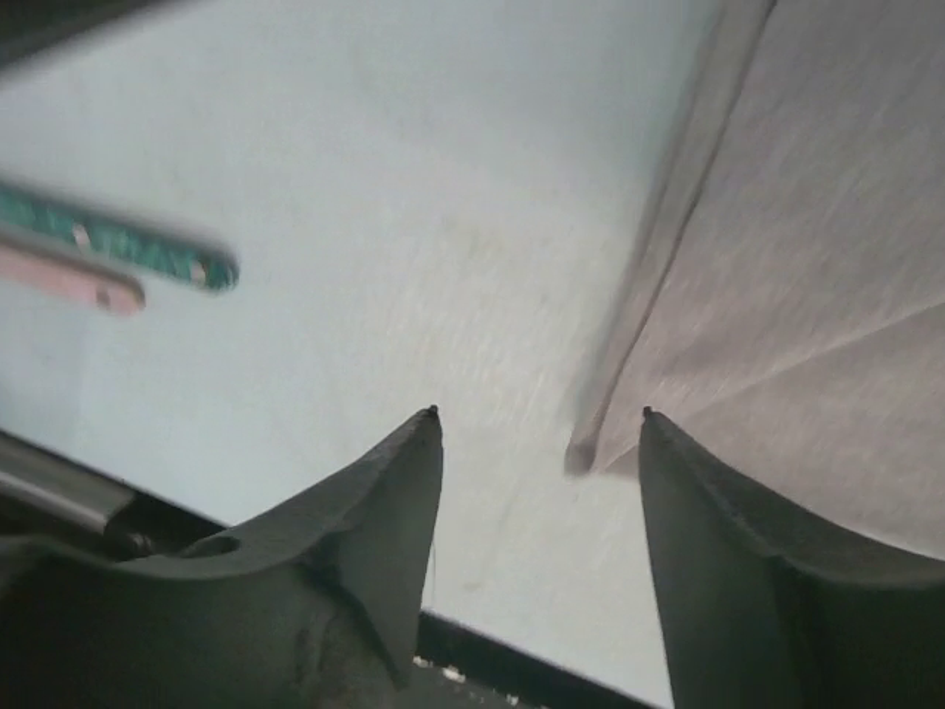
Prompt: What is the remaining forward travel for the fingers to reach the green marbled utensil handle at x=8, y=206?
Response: About 4.5 in

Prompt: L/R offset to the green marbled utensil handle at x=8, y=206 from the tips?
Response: Left: 8.0 in

